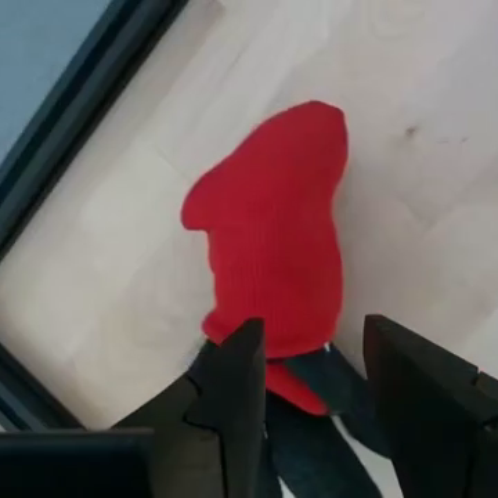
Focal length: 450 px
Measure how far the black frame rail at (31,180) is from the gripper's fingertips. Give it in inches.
about 7.0 inches
